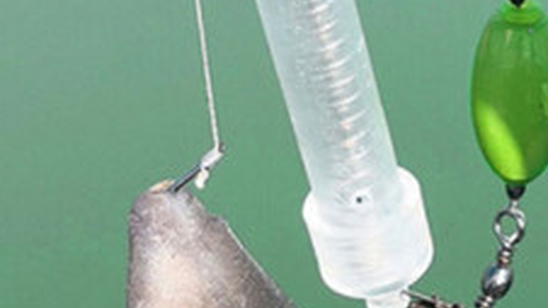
the clear plastic tube located at x=309, y=3 ↔ the green oval float located at x=520, y=93 distance (inches): 2.1
